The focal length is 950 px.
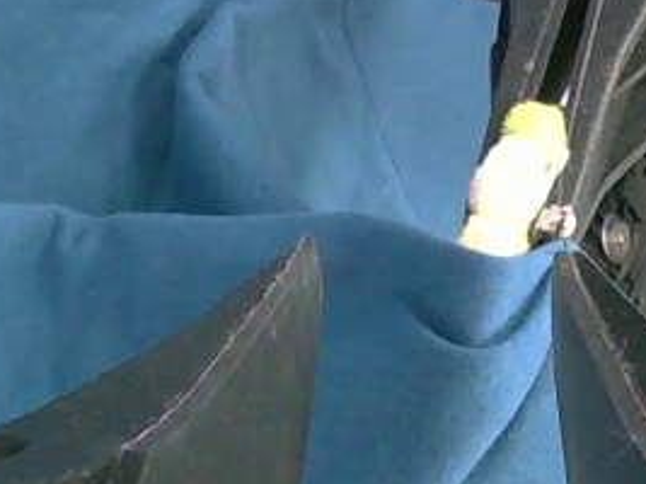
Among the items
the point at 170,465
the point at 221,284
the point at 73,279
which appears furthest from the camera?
the point at 73,279

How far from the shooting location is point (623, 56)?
189mm

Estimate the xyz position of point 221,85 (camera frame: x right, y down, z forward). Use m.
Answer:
(-0.033, -0.053, 0.326)

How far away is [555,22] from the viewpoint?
19.2 cm

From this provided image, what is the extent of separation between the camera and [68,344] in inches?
9.65

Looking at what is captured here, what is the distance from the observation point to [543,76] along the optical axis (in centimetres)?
19.3

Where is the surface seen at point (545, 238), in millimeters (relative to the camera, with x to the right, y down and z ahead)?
(43, -1, 181)

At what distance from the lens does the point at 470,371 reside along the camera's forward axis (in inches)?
6.61

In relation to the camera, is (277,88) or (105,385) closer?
(105,385)

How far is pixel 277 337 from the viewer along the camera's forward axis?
0.120m

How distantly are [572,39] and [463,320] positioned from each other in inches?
2.77

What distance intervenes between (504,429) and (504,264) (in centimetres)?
3.5

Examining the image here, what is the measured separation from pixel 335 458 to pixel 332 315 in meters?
0.026

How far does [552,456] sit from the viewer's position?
0.633 feet

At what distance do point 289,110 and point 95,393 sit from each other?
10.32 inches

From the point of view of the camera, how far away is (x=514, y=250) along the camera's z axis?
171mm

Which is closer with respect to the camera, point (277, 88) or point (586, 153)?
point (586, 153)

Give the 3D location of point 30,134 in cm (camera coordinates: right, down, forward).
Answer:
(-8.2, -3.1, 28.2)

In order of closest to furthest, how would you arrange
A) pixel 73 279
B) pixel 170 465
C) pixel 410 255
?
pixel 170 465 < pixel 410 255 < pixel 73 279

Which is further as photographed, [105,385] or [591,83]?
[591,83]

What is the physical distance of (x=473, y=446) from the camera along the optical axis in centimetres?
17.4

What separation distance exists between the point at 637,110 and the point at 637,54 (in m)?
0.022

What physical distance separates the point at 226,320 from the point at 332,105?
260 millimetres
